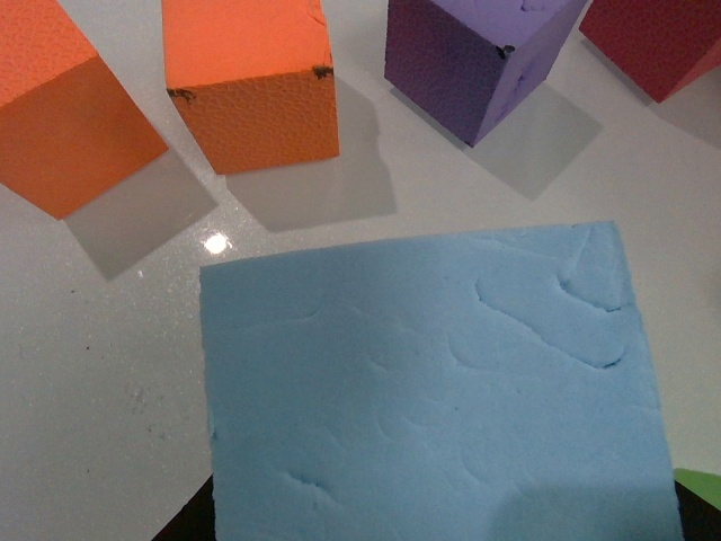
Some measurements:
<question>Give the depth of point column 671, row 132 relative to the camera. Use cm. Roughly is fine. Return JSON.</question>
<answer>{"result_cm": 22}</answer>
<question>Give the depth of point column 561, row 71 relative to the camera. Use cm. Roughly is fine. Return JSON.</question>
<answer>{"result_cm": 24}</answer>
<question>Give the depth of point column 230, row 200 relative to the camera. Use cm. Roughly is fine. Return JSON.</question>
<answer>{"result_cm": 21}</answer>
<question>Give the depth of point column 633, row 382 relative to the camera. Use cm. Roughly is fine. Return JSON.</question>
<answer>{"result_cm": 6}</answer>
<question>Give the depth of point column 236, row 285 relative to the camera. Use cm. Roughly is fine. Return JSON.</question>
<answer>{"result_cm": 7}</answer>
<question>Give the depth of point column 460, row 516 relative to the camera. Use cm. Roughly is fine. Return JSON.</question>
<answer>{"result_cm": 6}</answer>
